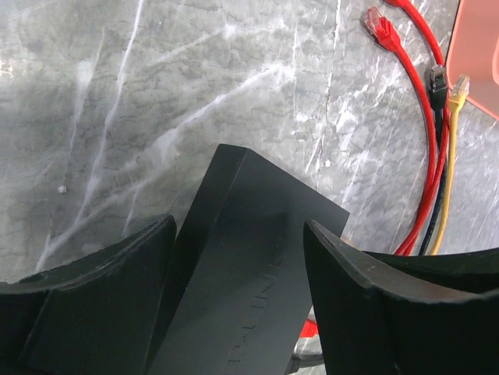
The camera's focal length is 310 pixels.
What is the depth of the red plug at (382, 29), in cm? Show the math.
True size ~ 1.5 cm
Edges: (374, 37), (391, 23)
Size in the image = sqrt((391 - 374)**2 + (37 - 23)**2) = 22 px
Depth = focal length * true size / size in the image = 310 * 1.5 / 22 = 21.1 cm
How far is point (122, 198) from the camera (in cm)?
13.7
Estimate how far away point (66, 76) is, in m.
0.12
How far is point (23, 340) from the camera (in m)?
0.06
